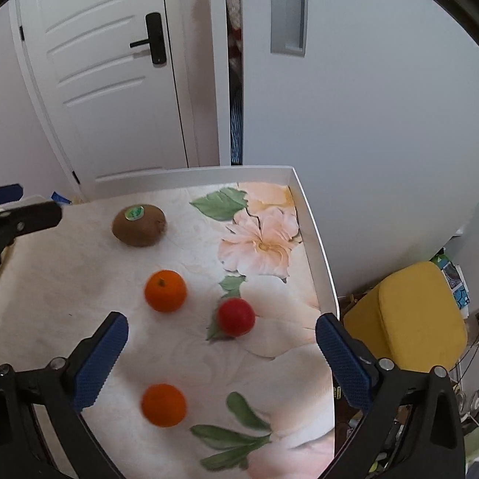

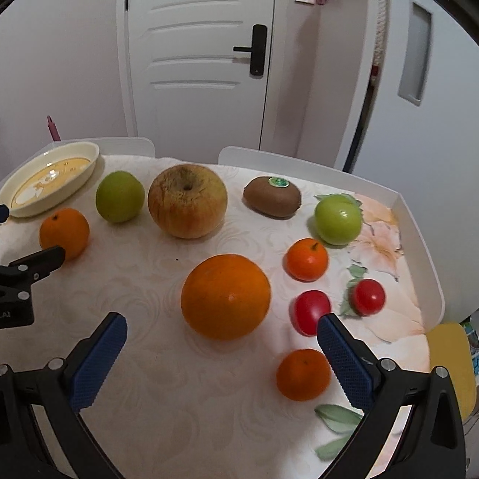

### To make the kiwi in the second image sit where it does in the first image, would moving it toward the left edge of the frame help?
yes

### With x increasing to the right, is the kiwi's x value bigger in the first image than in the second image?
no

